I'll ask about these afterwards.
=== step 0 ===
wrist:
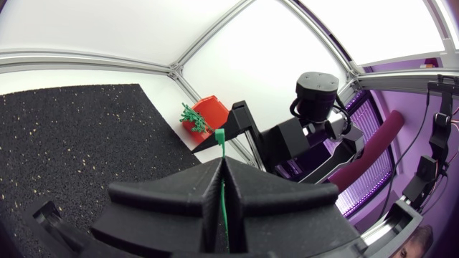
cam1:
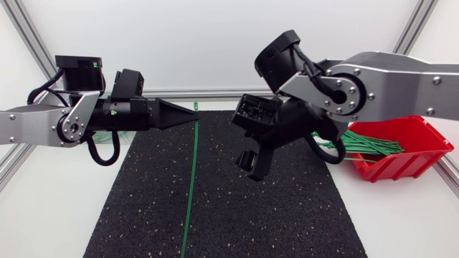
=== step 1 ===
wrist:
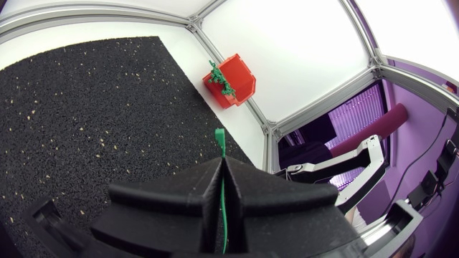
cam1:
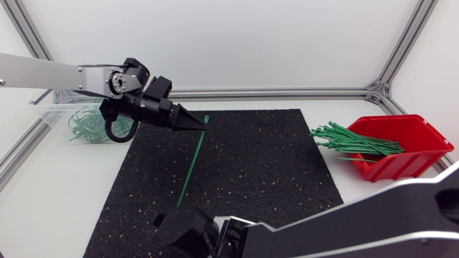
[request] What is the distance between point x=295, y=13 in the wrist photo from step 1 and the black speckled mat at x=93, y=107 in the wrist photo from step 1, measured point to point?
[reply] Roughly 83.0cm.
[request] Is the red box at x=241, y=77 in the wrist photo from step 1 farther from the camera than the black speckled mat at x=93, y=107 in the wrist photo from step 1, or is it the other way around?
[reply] The red box is farther.
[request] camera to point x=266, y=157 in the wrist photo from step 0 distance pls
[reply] That's 20.2cm.
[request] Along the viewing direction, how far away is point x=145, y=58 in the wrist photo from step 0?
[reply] That's 61.8cm.
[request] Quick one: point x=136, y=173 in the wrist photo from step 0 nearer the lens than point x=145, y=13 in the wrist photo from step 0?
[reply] Yes.
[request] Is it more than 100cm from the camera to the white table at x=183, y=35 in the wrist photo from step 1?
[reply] No.
